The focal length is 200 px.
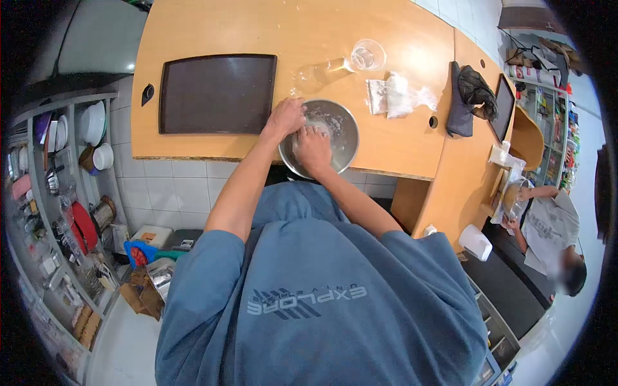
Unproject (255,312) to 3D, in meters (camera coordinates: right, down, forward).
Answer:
(-0.064, 0.139, 0.197)

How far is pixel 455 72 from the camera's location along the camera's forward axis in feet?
1.66

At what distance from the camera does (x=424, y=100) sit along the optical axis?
0.49 m

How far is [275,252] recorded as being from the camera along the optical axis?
29.8cm

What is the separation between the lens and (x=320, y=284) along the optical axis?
235 mm

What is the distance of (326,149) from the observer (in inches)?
20.37

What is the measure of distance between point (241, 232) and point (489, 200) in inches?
52.93

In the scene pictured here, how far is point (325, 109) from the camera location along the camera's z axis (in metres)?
0.53

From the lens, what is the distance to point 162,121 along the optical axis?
1.515 feet

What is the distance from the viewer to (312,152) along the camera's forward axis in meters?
0.50

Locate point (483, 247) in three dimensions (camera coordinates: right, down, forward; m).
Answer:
(0.959, 0.293, 0.741)

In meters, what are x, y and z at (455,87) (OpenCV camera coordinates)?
(0.564, -0.412, 0.520)

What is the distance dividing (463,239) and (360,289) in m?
1.04

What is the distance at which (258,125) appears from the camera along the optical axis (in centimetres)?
51.1

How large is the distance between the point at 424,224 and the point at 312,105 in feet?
2.33
